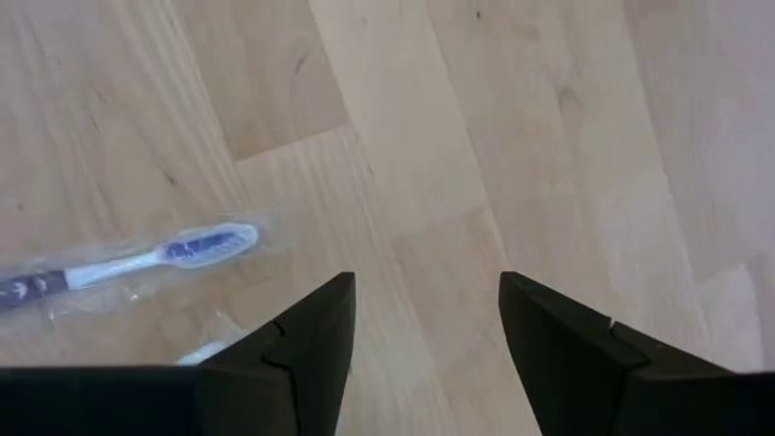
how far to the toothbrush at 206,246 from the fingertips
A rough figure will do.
88 mm
